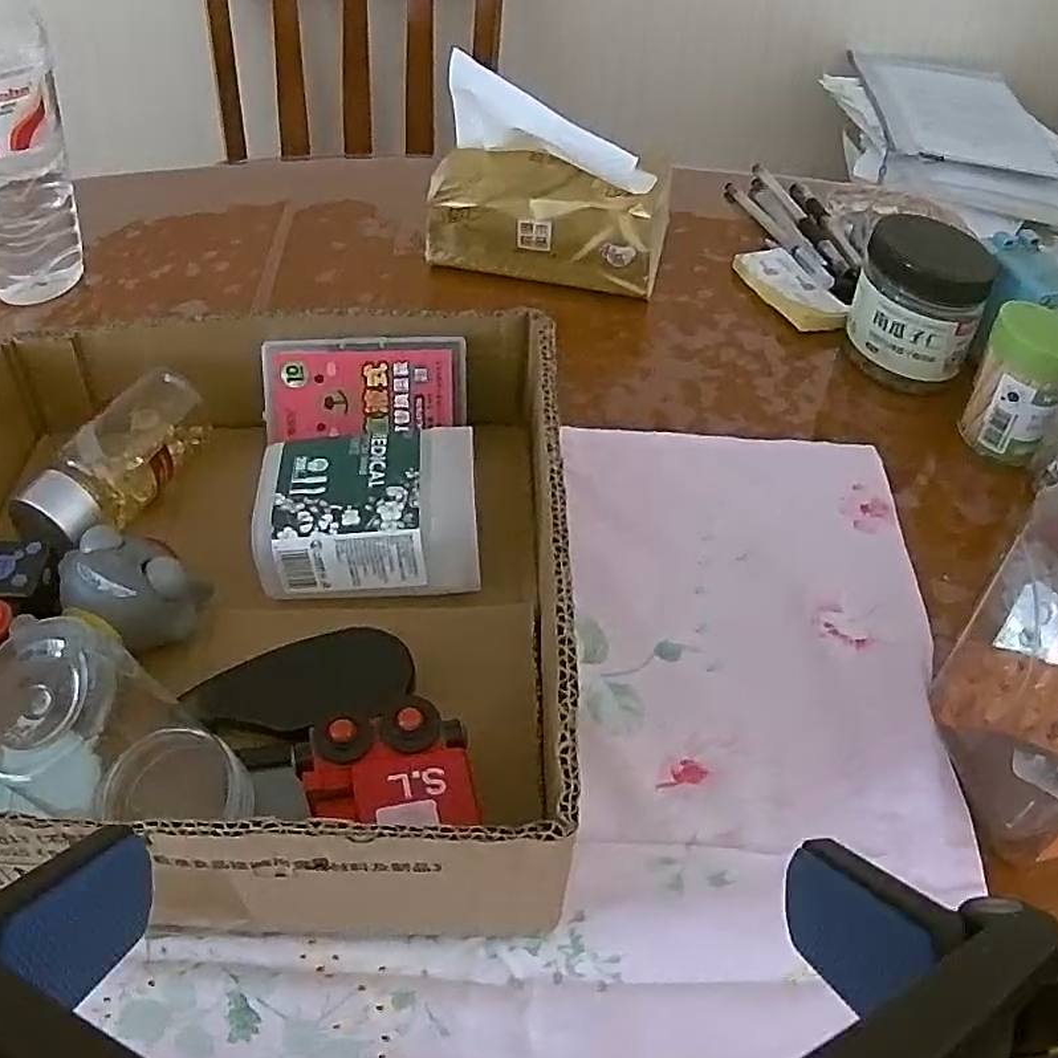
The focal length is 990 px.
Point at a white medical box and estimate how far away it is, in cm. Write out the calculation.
Position in the image: (367, 513)
Endpoints: (249, 518), (477, 509)
Size in pixels = sqrt((477 - 249)**2 + (518 - 509)**2) = 228 px
Actual size ~ 8.3 cm
Distance from the camera = focal length * actual size / size in pixels = 990 * 8.3 / 228 = 36.0 cm
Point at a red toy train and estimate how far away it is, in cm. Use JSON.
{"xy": [394, 772], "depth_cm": 29.0}
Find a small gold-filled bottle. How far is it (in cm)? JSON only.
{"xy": [116, 460], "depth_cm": 37.9}
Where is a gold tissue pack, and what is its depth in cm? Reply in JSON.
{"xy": [546, 222], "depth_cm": 51.4}
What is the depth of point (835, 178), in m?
1.30
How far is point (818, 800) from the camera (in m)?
0.34
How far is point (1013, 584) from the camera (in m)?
0.30
